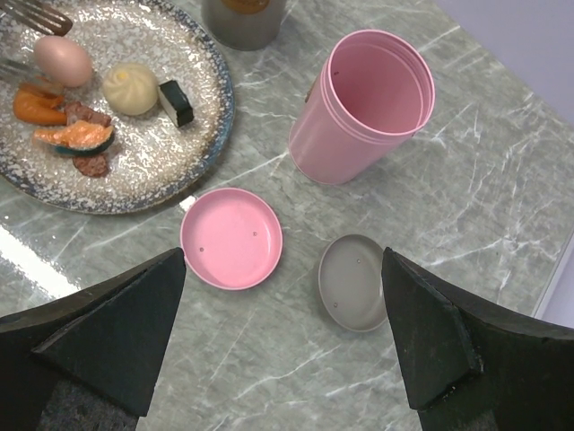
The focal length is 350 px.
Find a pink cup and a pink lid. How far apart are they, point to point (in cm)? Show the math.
Pink cup: at (371, 99), depth: about 41.5 cm
Pink lid: at (231, 235), depth: about 40.3 cm
Gap in the image plane: about 22.8 cm
Depth gap = 41.5 - 40.3 = 1.2 cm
Distance = sqrt(gap in the image plane^2 + depth gap^2) = sqrt(22.8^2 + 1.2^2) = 22.8 cm
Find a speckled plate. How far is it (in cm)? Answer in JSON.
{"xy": [156, 159], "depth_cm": 39.9}
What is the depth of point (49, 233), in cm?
36.7
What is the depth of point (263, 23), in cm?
41.8
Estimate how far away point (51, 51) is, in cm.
35.5
